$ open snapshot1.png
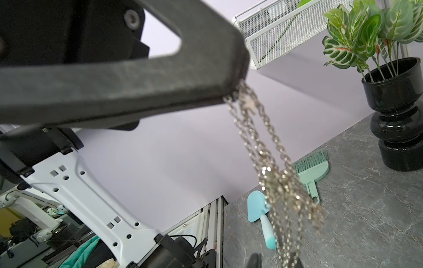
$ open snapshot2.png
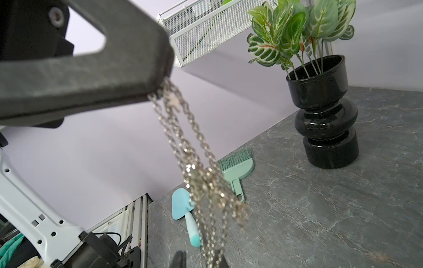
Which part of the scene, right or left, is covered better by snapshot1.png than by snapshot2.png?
left

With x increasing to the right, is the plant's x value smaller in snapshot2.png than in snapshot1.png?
yes

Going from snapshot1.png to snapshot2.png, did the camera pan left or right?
right

